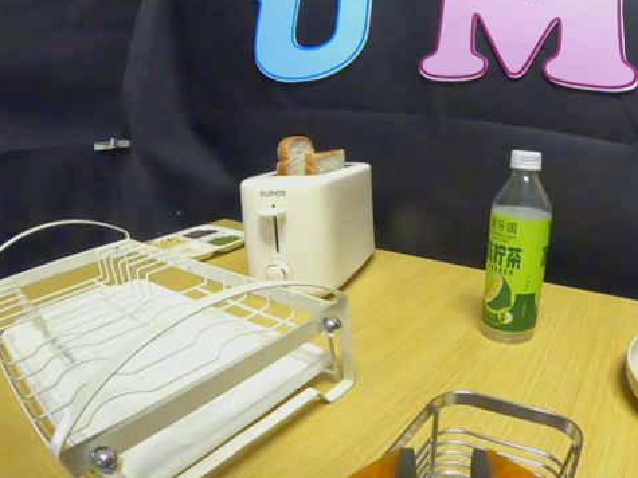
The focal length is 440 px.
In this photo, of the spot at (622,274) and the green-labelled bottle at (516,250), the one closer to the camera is the green-labelled bottle at (516,250).
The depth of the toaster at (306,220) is 495 mm.
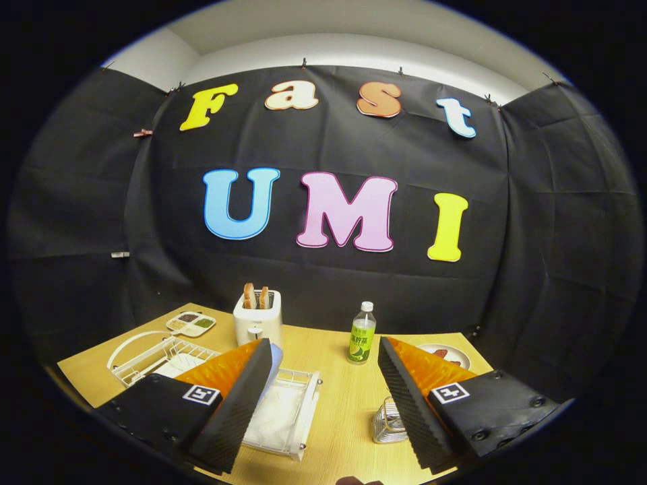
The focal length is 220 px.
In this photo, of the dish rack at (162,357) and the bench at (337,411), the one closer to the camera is the bench.
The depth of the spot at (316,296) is 772 mm.
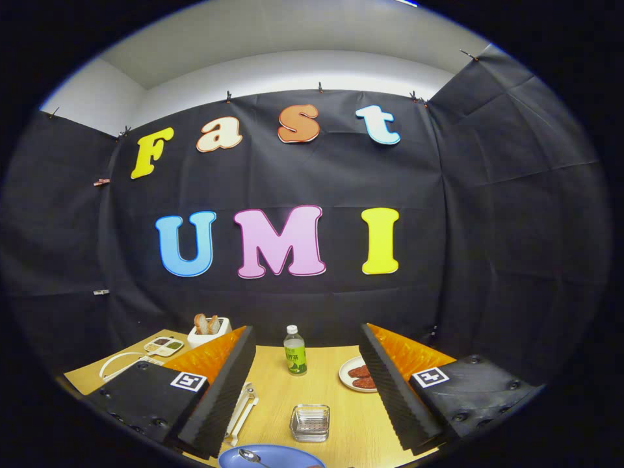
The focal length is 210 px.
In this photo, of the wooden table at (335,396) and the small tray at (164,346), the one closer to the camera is the wooden table.
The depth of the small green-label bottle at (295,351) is 498 mm.
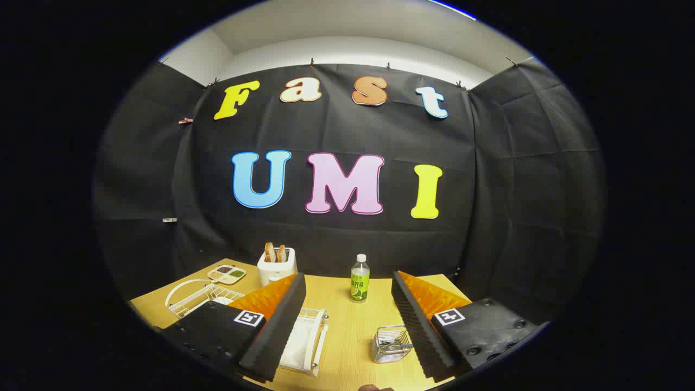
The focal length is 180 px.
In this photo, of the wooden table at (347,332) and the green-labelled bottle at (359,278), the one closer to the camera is the wooden table.
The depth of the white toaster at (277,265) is 486 mm.
